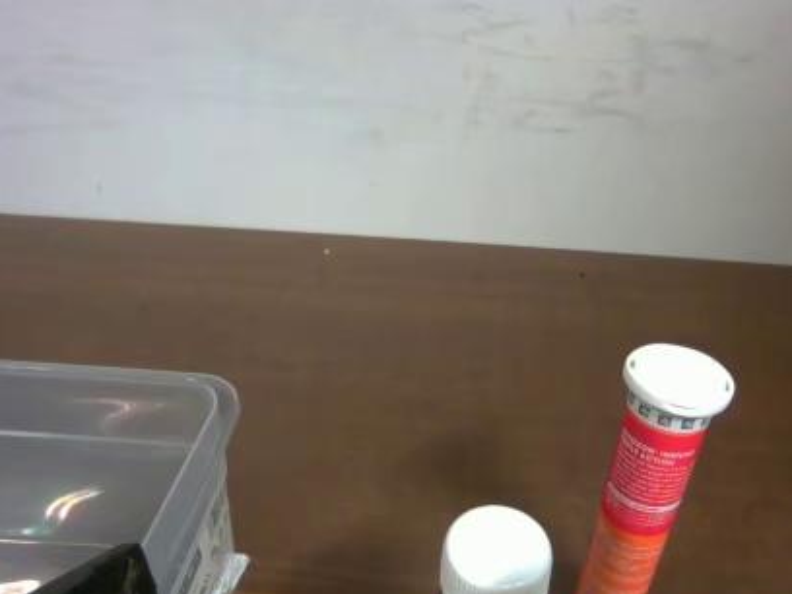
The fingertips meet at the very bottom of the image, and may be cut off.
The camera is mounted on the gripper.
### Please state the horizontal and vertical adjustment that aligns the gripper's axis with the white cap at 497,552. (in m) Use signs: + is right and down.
(0.011, 0.046)

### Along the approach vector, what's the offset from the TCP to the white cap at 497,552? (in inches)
2.2

